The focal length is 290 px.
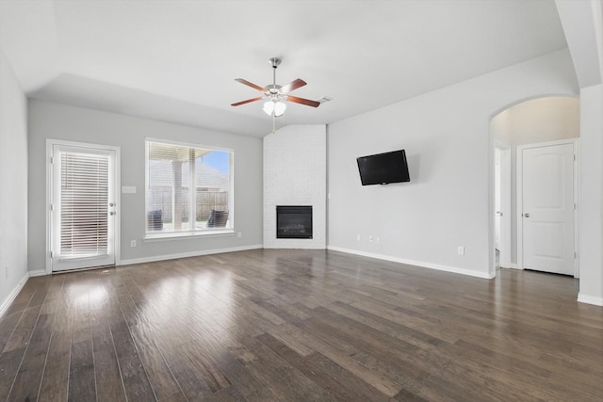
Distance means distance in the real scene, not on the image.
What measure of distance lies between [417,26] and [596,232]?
3.01 meters

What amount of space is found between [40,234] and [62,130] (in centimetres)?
169

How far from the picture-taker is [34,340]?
92.6 inches

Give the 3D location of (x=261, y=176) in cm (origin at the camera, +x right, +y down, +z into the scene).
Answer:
(-100, -61, 711)

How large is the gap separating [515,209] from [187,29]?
222 inches

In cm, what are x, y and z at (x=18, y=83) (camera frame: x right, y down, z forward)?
(-371, -154, 374)

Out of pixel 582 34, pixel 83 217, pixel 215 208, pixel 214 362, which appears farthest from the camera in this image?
pixel 215 208

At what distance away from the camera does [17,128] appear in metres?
3.67

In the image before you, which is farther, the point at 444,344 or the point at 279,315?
the point at 279,315

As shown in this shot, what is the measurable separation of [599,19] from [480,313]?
286 cm

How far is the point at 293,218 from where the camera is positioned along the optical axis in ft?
22.8

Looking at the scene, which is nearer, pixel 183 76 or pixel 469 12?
pixel 469 12

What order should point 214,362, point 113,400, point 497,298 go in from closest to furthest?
point 113,400
point 214,362
point 497,298

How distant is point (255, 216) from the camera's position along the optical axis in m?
7.00

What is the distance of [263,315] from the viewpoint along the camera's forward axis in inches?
112

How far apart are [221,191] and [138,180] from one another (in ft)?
5.76

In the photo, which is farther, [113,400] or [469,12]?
[469,12]

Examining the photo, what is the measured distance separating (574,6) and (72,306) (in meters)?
5.36

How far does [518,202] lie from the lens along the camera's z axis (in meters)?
4.90

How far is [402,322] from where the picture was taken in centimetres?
269

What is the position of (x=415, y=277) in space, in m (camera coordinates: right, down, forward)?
(1.70, 1.14, 4.27)

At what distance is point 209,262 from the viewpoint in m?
5.41

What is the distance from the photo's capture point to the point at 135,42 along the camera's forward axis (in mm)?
3213
